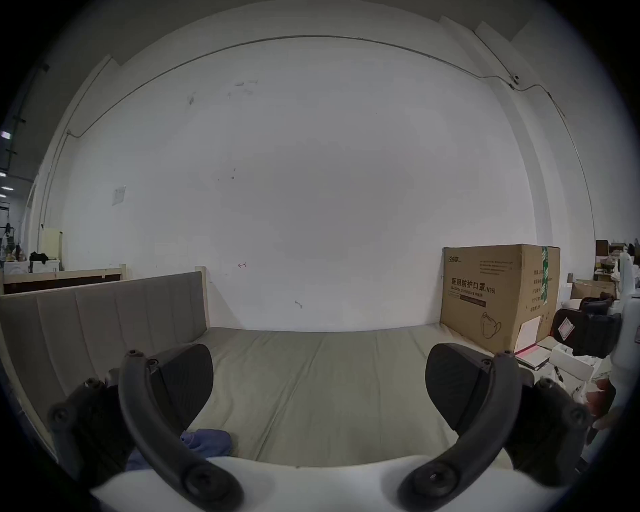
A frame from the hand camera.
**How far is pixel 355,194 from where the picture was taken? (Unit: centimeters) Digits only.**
107.0

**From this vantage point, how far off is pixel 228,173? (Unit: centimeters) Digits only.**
106.2

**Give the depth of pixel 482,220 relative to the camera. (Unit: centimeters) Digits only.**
106.2

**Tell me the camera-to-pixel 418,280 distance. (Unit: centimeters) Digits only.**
107.7

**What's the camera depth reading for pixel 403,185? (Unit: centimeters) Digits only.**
107.1

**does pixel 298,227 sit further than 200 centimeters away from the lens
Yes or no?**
No

